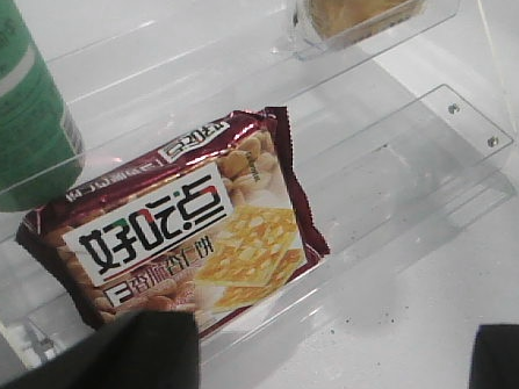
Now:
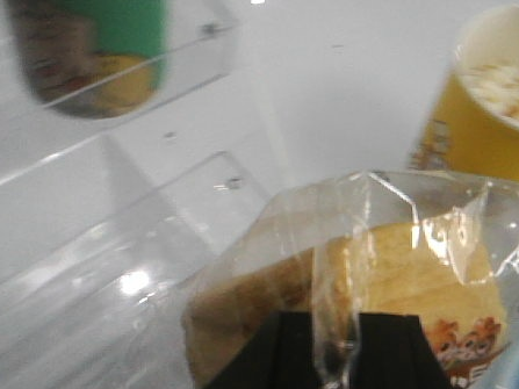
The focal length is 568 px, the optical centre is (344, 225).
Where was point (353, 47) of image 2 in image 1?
out of view
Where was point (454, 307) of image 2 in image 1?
out of view
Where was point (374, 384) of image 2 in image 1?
on the gripper
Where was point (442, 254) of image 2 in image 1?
out of view
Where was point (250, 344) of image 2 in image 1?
on the gripper
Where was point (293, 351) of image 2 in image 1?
on the gripper
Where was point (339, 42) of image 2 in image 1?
out of view
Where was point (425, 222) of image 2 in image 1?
out of view
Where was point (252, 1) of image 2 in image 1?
out of view
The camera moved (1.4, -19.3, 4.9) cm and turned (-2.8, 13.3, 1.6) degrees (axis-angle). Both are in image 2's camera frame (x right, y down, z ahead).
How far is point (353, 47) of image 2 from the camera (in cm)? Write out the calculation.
Match in image 1: out of view, so can't triangulate
Depth ≈ 62.6 cm
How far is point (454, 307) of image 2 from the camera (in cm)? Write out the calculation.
Match in image 1: out of view, so can't triangulate
Depth ≈ 14.0 cm
